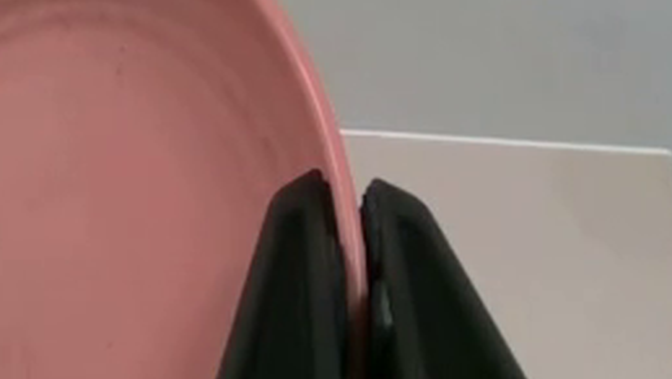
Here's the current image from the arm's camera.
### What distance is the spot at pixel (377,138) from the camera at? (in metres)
about 0.669 metres

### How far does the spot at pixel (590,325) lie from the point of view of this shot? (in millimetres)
about 483 millimetres

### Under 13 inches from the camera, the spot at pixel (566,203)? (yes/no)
no

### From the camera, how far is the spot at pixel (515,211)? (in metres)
about 0.577 metres

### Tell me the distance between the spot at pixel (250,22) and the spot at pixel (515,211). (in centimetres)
about 46.4 centimetres

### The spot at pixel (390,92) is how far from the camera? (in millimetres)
about 693 millimetres

